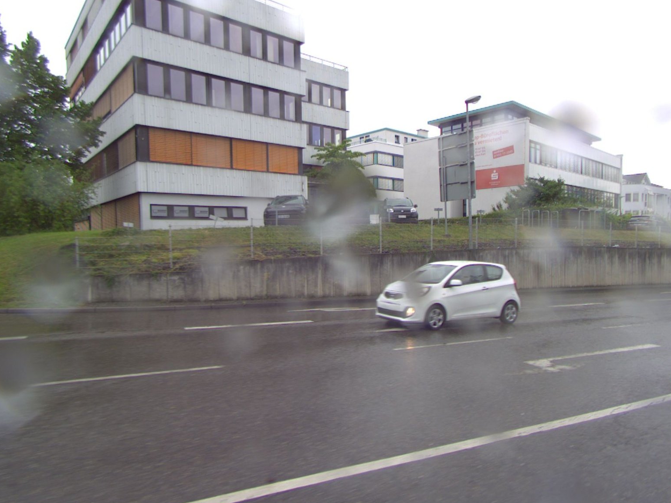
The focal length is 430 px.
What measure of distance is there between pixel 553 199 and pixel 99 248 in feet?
119

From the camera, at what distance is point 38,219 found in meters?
16.5

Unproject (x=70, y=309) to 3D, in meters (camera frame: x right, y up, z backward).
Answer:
(-6.88, -1.45, -10.71)

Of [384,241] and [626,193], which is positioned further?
[626,193]

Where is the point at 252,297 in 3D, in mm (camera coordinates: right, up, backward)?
(-2659, -1385, -13398)

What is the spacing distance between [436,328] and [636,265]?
2151cm

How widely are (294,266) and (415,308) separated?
5507mm

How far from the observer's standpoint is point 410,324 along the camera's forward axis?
983 centimetres

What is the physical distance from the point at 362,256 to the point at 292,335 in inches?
148

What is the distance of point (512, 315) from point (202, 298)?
336 inches

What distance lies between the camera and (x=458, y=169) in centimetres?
1906

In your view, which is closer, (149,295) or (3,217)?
(149,295)

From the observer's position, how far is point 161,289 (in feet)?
39.9

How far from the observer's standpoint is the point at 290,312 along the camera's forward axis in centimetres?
1406

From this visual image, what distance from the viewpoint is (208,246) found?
13.8 m

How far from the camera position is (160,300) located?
12.1 m

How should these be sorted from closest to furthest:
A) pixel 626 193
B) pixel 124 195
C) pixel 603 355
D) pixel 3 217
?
pixel 603 355
pixel 3 217
pixel 124 195
pixel 626 193

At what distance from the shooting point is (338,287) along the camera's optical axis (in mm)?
15110

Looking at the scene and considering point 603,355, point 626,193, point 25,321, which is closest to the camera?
point 603,355

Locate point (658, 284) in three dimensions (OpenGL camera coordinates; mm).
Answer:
(17615, -1745, -24693)

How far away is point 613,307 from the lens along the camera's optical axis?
44.5 ft

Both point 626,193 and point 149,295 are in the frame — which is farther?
point 626,193

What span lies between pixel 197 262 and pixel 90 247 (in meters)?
3.28
